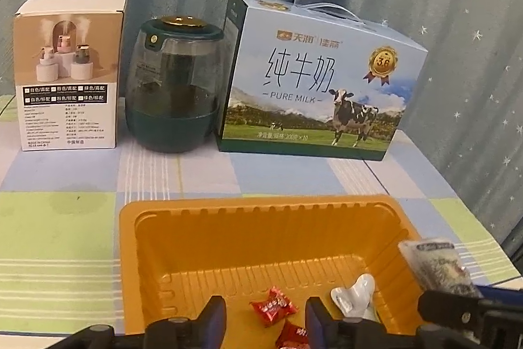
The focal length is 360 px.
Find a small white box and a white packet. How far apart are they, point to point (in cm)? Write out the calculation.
Small white box: pixel (71, 71), depth ≈ 34.7 cm
White packet: pixel (357, 293), depth ≈ 31.5 cm
Offset across the image ≈ 39.1 cm
Depth offset = 34.7 - 31.5 = 3.2 cm
Distance = √(offset across the image² + depth offset²) = √(39.1² + 3.2²) = 39.2 cm
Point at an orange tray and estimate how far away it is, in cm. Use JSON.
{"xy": [258, 221], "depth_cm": 31.5}
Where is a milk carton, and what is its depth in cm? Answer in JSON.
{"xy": [321, 81], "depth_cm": 44.7}
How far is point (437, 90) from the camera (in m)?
0.736
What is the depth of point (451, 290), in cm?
19.1
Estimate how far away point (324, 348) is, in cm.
9.8
